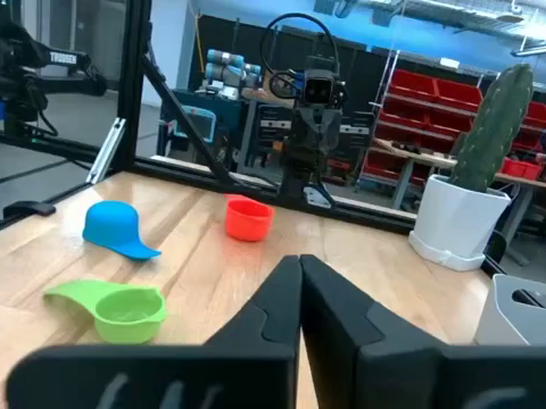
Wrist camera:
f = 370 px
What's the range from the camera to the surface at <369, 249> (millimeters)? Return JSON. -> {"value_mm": 645}
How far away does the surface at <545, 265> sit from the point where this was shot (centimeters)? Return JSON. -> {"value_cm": 332.9}
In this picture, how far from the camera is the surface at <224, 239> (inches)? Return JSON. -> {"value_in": 21.9}
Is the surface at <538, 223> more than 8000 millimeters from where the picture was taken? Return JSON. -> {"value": false}
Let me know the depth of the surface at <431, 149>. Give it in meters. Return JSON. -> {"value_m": 3.836}
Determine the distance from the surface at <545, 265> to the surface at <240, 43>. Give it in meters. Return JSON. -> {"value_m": 3.321}
